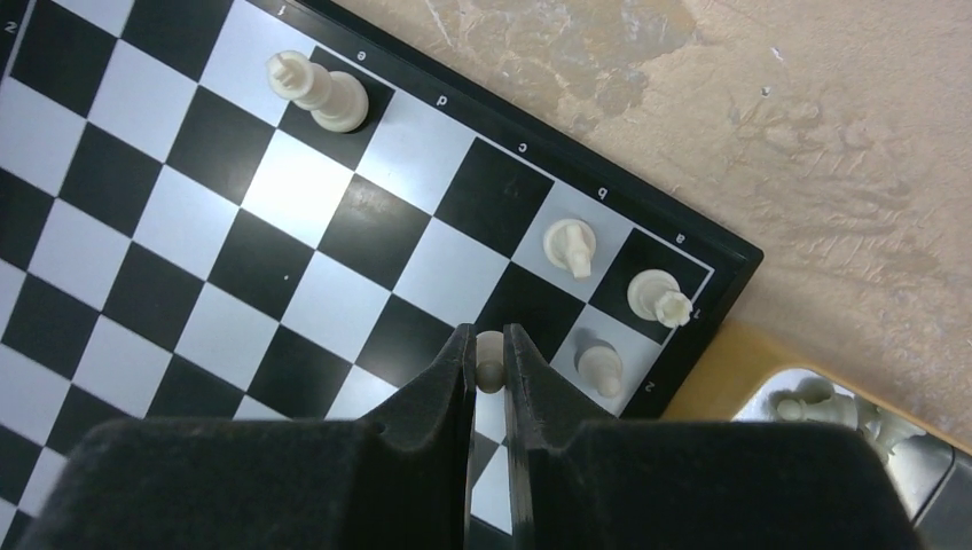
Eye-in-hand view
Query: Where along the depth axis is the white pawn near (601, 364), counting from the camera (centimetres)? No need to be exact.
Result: 18cm
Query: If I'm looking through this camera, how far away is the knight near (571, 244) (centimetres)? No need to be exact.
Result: 16cm
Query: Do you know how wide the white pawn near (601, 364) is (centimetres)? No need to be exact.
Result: 2cm
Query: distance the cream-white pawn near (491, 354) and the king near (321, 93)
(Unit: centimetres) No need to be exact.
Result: 9cm
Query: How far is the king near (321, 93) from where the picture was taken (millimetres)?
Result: 143mm
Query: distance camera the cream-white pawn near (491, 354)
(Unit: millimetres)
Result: 140mm
